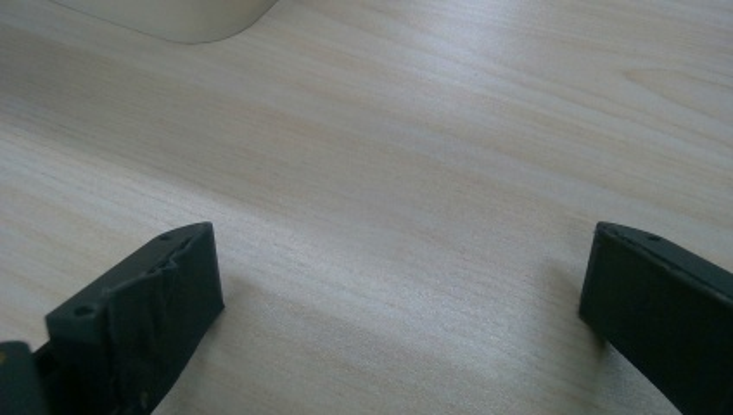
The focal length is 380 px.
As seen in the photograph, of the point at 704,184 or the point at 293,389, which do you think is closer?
the point at 293,389

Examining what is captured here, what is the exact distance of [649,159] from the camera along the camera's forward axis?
12.9 cm

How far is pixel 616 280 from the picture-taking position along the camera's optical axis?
7.5 centimetres

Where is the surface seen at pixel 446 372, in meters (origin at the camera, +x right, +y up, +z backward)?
(0.021, -0.044, -0.099)

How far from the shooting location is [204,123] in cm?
13.3

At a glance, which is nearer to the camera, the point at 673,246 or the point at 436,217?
the point at 673,246

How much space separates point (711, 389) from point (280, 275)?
95 mm

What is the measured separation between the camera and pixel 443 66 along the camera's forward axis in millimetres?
147

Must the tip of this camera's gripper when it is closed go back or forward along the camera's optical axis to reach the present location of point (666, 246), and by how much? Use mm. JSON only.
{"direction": "back", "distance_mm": 43}

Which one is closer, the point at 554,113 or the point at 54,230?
the point at 54,230

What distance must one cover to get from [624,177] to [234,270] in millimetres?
130

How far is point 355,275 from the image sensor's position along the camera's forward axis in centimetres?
11.0

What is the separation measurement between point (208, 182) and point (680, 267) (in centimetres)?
12.2

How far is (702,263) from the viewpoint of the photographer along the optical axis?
0.06 m

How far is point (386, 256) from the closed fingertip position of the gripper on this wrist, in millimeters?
9

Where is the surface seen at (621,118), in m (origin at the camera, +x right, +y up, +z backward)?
(0.094, 0.033, -0.137)

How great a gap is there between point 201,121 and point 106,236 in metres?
0.05

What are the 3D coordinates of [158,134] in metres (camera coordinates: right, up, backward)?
(-0.073, 0.026, -0.131)

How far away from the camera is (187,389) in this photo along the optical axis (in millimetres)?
97

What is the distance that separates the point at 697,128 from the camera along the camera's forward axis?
13.5 centimetres

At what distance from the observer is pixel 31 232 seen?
4.52 inches

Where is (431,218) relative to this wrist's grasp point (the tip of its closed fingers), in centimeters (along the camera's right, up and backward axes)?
(1.2, 0.3, -0.6)

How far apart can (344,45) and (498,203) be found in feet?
0.29

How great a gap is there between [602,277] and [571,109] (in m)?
0.08

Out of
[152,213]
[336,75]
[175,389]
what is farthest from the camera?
[336,75]

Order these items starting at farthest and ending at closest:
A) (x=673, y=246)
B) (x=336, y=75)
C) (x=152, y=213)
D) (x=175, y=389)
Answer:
(x=336, y=75), (x=152, y=213), (x=175, y=389), (x=673, y=246)

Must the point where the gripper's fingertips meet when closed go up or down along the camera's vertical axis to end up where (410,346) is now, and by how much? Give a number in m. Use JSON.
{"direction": "down", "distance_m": 0.031}
